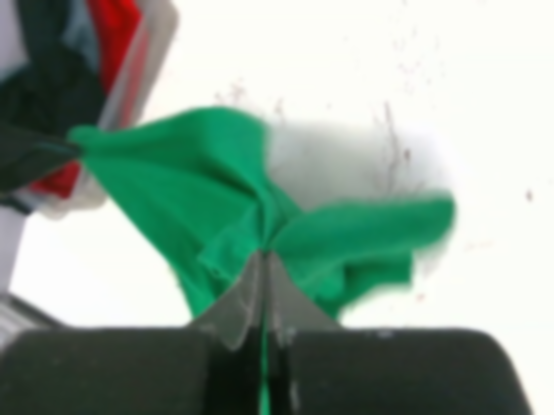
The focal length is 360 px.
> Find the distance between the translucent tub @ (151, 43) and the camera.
61.9 centimeters.
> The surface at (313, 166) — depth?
47.7 centimeters.
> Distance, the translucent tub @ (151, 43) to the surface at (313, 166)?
37.8 centimeters.
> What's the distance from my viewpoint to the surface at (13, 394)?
3.0 centimeters.
